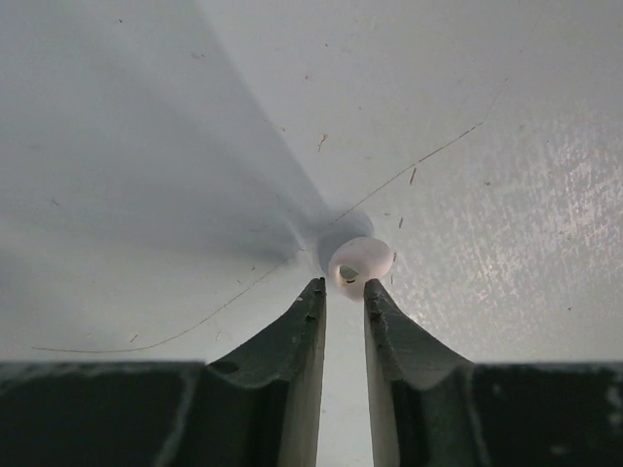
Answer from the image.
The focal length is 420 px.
Of pixel (601, 162) and pixel (265, 177), nearest the camera position is pixel (265, 177).
The real-world distance between pixel (595, 115) and pixel (231, 108) is approximately 14 centimeters.
The distance from the camera to pixel (483, 140) is 15 centimeters.
Pixel (595, 115) appears at a camera distance of 16 centimeters.
Pixel (97, 20) and pixel (354, 285) differ in depth, and the closer of them is pixel (97, 20).
The Euclidean distance from pixel (601, 162) to pixel (483, 140) measures 7 centimeters.
Seen from the camera, pixel (231, 108) lies at a depth of 12 centimeters.
